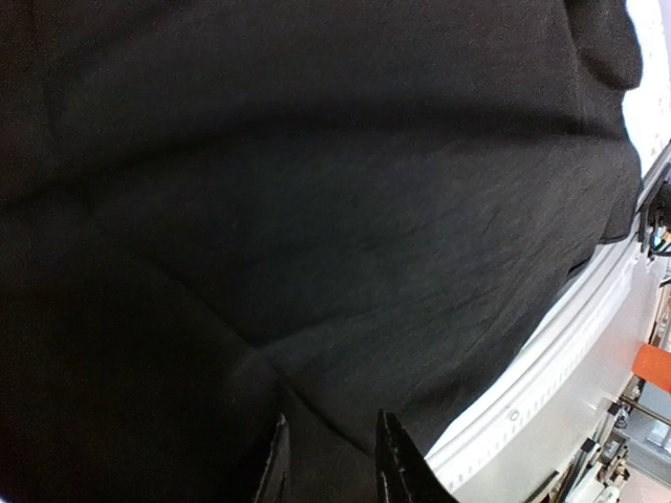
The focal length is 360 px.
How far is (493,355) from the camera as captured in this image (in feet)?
0.639

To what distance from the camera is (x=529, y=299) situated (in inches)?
7.94

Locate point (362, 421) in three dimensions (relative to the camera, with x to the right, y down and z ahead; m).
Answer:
(0.014, 0.083, 0.156)

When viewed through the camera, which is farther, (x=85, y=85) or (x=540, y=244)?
(x=540, y=244)

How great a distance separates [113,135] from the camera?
7.9cm

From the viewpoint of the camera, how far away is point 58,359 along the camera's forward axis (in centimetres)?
8.1

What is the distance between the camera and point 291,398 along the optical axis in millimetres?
136

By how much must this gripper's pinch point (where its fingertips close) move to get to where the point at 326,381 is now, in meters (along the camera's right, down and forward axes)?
(-0.003, 0.004, 0.047)

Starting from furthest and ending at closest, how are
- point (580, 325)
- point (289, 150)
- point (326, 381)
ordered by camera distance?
point (580, 325), point (326, 381), point (289, 150)

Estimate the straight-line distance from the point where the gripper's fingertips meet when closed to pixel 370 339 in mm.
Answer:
53

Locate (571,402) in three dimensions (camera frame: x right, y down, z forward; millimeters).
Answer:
(303, 197, 352)

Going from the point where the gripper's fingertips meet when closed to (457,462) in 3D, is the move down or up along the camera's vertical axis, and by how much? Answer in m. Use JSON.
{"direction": "down", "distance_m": 0.116}

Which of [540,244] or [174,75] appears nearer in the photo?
[174,75]

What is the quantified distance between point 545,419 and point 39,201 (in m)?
0.443

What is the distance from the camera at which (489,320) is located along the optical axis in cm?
18.1

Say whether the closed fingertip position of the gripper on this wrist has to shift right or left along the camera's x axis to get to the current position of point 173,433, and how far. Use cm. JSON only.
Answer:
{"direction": "left", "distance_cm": 5.5}

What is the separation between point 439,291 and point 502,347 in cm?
9.1

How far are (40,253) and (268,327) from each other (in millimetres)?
76

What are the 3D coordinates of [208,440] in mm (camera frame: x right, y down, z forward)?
(-45, 70, 111)

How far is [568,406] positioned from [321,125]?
1.480ft

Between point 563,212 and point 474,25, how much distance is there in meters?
0.118

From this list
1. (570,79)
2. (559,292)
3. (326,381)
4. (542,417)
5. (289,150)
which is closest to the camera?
(289,150)

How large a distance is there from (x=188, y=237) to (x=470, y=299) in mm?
130

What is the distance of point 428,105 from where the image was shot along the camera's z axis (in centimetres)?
12.9

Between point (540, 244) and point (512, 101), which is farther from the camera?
point (540, 244)

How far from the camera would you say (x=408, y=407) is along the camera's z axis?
0.548 ft

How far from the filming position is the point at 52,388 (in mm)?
80
